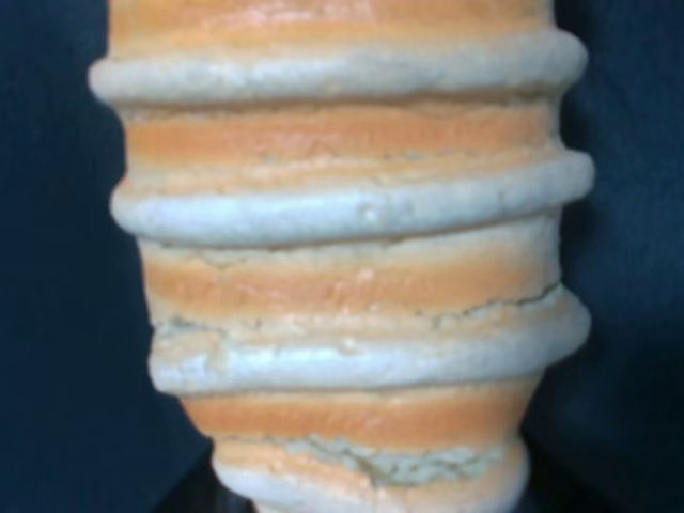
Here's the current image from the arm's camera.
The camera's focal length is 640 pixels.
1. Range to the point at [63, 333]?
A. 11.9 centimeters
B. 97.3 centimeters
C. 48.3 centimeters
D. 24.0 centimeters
A. 11.9 centimeters
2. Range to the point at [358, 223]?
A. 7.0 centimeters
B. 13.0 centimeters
A. 7.0 centimeters
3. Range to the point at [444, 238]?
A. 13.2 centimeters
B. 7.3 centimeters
B. 7.3 centimeters
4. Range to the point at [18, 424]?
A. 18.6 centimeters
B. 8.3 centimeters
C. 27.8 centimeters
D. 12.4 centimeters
D. 12.4 centimeters
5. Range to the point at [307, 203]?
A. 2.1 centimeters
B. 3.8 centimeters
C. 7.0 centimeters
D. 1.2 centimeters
C. 7.0 centimeters
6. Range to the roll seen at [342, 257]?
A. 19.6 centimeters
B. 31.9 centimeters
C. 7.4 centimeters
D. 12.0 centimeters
C. 7.4 centimeters
